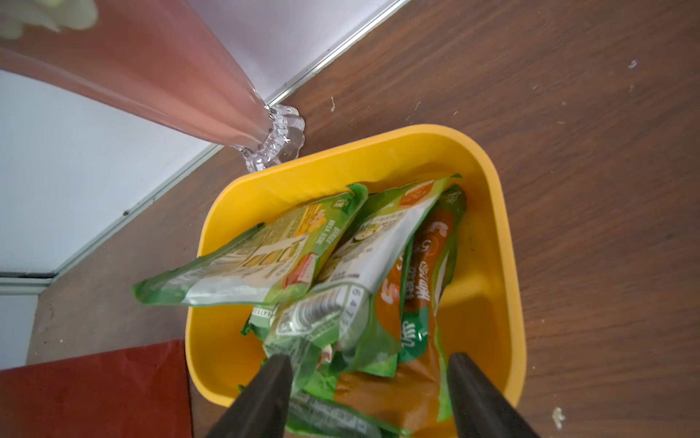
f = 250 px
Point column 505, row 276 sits 11.9 cm from the camera.
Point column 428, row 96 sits 23.6 cm from the camera.
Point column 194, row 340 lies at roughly 19.8 cm from the camera.
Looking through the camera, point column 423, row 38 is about 25.6 cm away.
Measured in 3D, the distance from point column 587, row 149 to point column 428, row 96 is 13.0 cm.
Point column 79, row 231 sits 42.8 cm from the camera.
